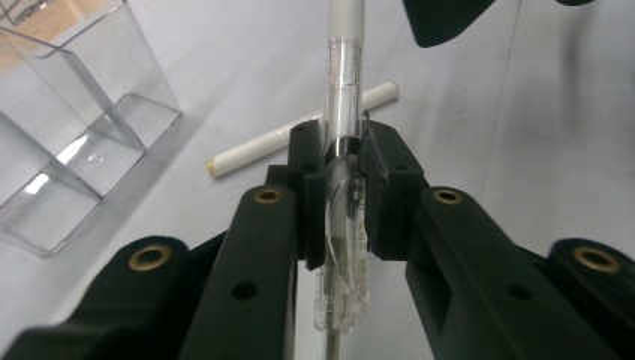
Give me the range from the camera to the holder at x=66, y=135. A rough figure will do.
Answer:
17 cm.
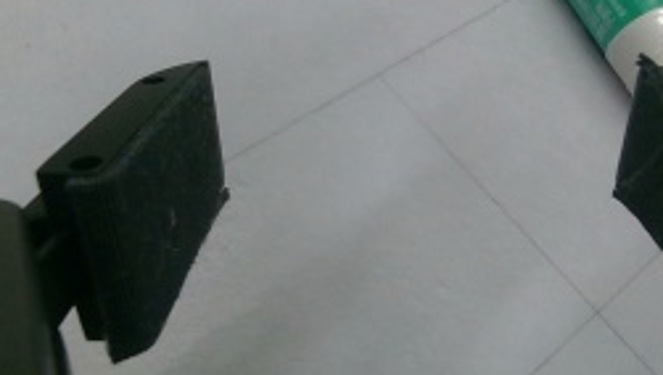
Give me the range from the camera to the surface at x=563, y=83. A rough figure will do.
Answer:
18 cm.
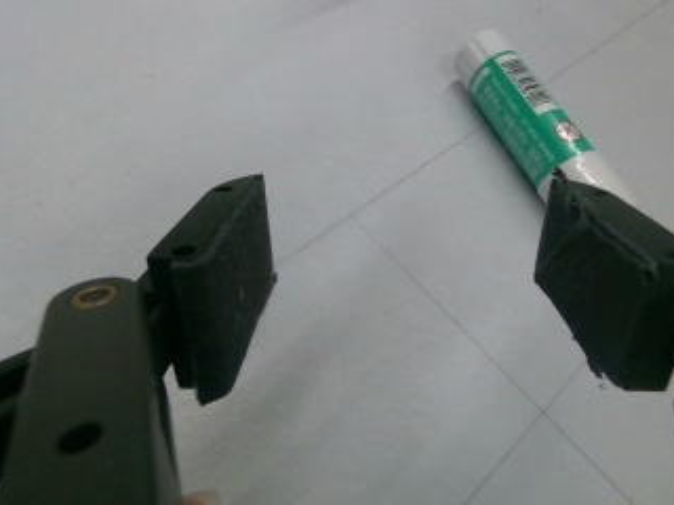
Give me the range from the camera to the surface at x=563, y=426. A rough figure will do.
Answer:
14 cm.
